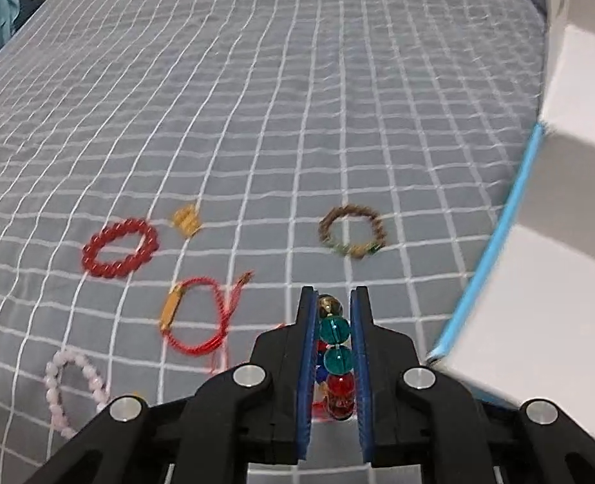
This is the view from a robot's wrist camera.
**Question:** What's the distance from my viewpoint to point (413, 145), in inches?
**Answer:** 17.5

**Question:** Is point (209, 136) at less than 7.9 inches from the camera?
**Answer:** Nope.

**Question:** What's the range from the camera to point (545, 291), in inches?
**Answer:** 11.8

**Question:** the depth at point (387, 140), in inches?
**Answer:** 17.8

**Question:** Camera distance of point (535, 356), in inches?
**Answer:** 10.4

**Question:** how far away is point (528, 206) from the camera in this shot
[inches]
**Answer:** 12.8

